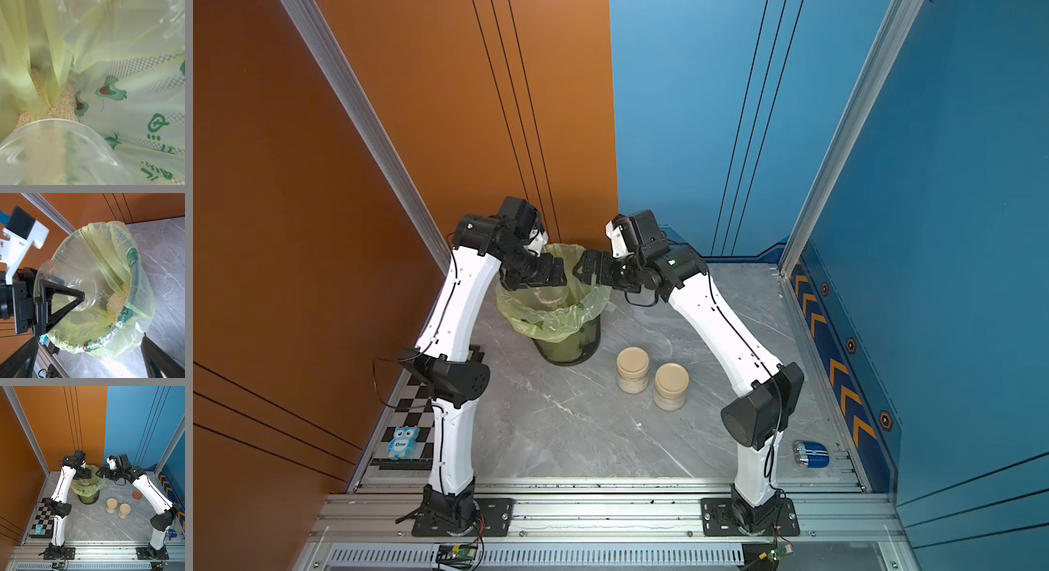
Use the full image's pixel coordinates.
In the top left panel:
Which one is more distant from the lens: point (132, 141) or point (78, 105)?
point (78, 105)

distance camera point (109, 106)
24.1 cm

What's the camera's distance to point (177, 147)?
15.9 cm

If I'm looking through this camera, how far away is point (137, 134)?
19.9 cm

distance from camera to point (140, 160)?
19.2 cm

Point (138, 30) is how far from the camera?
13.1 cm

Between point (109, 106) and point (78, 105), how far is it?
8.8 cm

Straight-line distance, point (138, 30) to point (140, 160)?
11.8 cm

